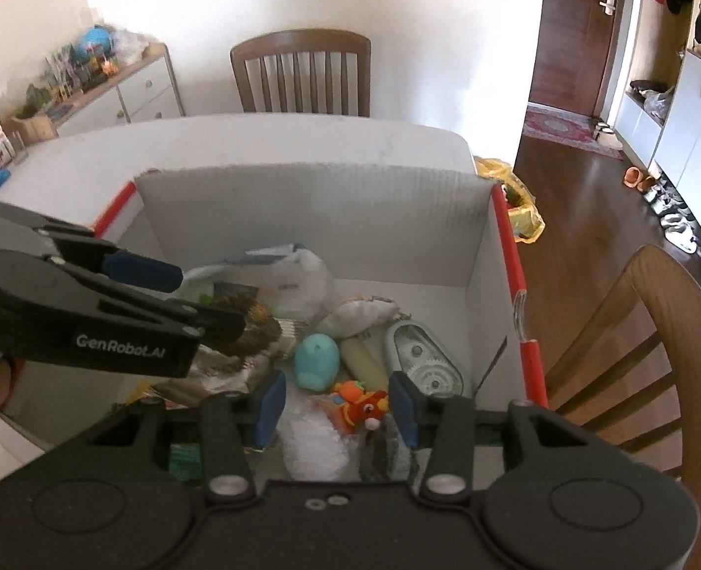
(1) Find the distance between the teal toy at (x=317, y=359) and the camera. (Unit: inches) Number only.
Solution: 9.2
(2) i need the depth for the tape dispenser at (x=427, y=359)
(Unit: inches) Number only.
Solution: 9.5
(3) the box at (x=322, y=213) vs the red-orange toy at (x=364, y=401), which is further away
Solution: box
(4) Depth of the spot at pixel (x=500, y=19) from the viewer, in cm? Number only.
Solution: 82.6
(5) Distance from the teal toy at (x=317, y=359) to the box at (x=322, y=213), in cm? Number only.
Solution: 10.3
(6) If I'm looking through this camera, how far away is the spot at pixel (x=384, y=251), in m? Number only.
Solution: 0.279
